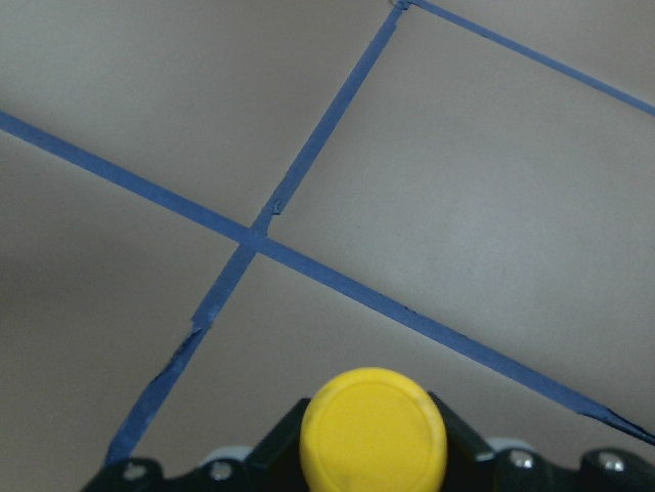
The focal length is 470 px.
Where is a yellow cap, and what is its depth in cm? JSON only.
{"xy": [374, 431], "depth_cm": 11.6}
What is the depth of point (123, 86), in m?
0.277
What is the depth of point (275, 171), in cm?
26.9
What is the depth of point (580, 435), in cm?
23.1
